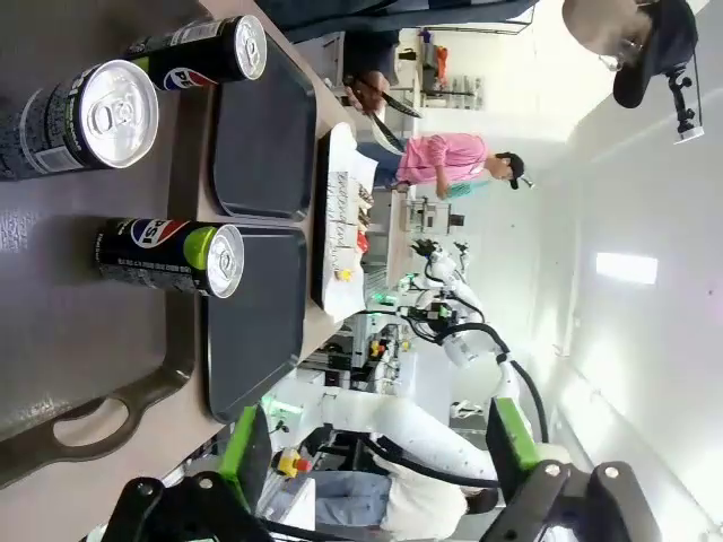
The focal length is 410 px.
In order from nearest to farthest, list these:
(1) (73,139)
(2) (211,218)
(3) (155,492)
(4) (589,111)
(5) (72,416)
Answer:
(3) (155,492) → (1) (73,139) → (5) (72,416) → (2) (211,218) → (4) (589,111)

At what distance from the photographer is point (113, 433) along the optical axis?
27.1 cm

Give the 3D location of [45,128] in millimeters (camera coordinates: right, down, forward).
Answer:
(-147, -69, 141)

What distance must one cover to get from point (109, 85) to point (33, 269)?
157 millimetres

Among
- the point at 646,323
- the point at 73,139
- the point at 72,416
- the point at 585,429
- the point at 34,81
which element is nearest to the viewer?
the point at 73,139

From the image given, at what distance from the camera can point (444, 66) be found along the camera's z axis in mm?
4379

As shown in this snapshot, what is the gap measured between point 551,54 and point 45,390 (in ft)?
17.202

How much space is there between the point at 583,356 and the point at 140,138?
493.5cm

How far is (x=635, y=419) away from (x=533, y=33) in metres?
4.272

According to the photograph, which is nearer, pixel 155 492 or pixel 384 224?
pixel 155 492

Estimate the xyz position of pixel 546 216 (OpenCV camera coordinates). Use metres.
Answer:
(2.598, -0.853, 5.326)

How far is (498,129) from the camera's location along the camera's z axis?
16.119ft

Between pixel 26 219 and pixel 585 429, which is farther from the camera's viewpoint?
pixel 585 429

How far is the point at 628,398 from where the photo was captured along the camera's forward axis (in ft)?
10.605

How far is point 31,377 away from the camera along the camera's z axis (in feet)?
0.711

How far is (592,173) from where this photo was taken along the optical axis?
4.279 m

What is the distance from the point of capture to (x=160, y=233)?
262 mm

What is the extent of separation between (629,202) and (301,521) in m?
4.085

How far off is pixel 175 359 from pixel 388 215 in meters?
3.109

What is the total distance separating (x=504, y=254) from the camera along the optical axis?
5.356 meters

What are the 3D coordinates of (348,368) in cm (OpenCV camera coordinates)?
(-11.1, 78.8, 345.7)

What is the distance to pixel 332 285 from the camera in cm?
89.1

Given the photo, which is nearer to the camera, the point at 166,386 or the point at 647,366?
the point at 166,386
